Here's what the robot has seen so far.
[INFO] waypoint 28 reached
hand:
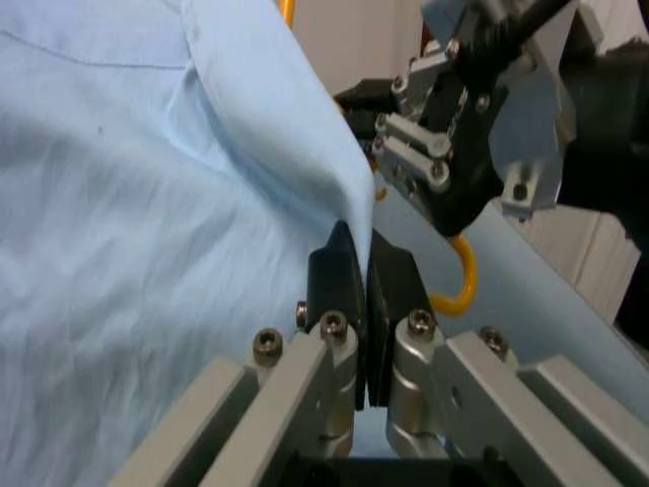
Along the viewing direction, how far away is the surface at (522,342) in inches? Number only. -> 21.9
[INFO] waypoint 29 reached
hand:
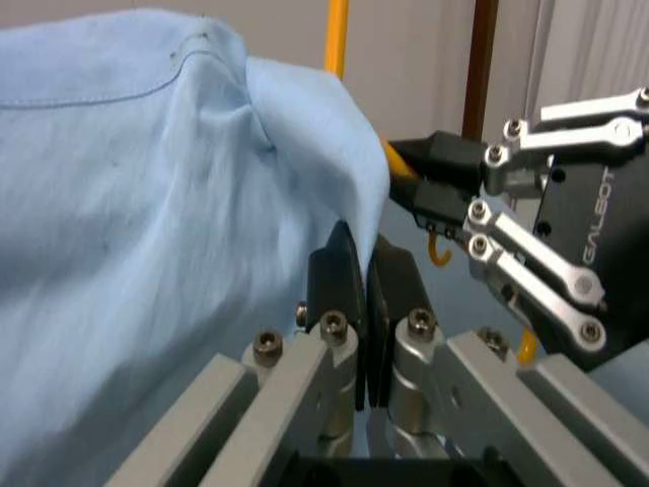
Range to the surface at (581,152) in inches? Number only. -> 5.6
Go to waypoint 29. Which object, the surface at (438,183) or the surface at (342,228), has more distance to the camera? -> surface at (438,183)
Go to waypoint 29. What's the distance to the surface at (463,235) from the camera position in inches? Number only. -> 6.3
